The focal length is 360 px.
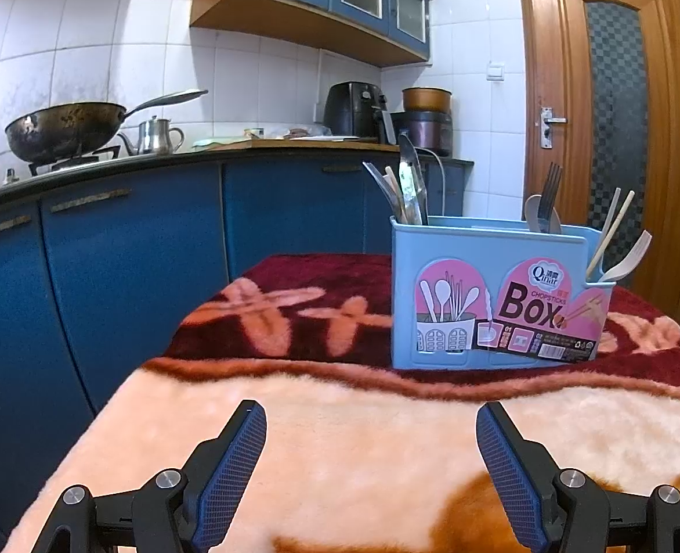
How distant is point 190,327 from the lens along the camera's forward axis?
0.33 m

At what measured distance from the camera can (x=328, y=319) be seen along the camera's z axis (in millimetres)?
343

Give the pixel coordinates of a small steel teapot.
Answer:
(156, 137)

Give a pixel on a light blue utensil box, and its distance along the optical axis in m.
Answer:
(490, 300), 0.237 m

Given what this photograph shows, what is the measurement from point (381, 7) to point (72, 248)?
1408mm

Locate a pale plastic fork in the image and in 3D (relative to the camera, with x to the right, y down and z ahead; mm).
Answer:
(629, 262), at (236, -18, 224)

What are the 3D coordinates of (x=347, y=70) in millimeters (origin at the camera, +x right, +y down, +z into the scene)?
(15, -1009, 1550)

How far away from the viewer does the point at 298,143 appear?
2.576 ft

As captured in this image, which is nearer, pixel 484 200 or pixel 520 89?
pixel 520 89

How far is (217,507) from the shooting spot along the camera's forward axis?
0.230 feet

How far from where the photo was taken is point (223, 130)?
46.47 inches

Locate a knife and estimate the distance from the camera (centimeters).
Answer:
[408,178], 26.6 centimeters

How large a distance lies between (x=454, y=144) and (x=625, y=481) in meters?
1.69

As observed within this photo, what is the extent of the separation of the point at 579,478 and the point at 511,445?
0.02 meters

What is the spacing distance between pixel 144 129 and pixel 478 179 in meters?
1.40

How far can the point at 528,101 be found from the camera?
4.137 ft

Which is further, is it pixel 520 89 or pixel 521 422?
pixel 520 89

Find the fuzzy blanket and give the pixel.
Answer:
(383, 471)

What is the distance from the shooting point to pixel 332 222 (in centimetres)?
97.8

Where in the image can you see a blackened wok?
[67,129]

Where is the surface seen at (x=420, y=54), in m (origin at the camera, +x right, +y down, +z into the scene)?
(0.353, -1.078, 1.456)

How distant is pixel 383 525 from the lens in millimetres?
131
